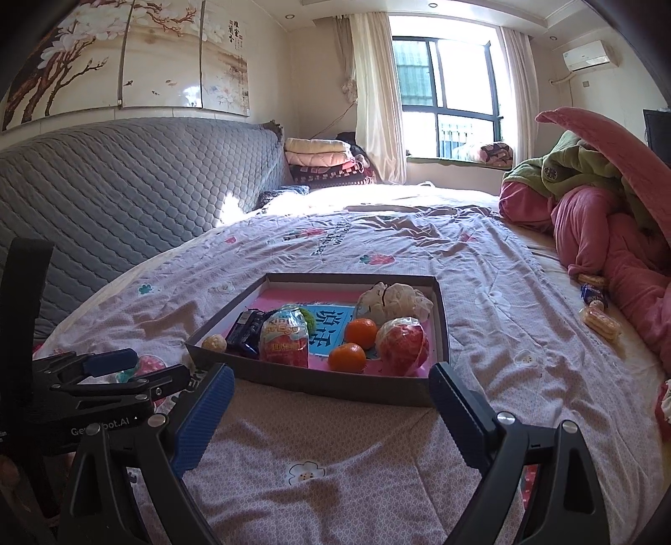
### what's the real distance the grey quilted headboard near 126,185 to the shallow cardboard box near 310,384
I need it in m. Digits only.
0.883

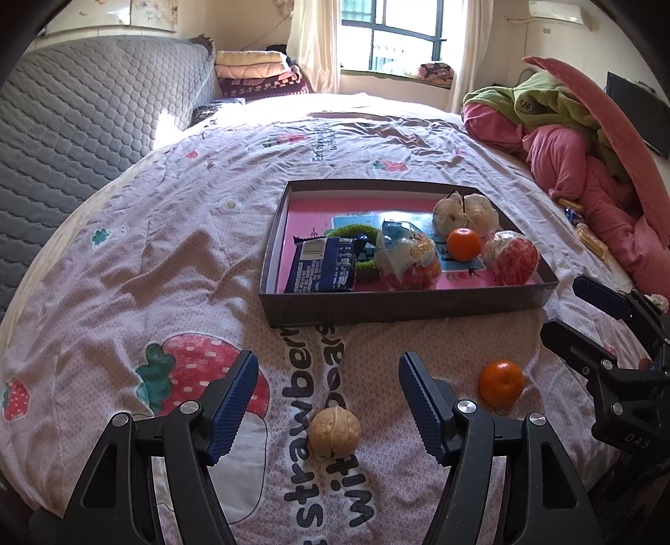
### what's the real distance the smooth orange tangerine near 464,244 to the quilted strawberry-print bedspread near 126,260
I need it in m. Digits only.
0.405

